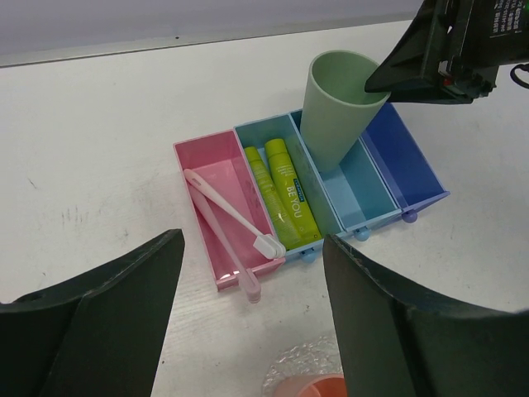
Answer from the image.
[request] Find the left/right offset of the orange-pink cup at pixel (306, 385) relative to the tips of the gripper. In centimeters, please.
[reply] Right by 3.9 centimeters
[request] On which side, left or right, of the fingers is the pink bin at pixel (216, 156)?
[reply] Left
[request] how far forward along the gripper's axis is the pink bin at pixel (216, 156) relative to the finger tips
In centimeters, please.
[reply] ~23.1 centimeters
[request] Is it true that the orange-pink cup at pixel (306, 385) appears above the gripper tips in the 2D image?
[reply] No
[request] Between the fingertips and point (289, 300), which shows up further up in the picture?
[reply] The fingertips
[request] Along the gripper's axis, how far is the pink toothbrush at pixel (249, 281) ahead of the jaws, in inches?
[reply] ~2.0 inches
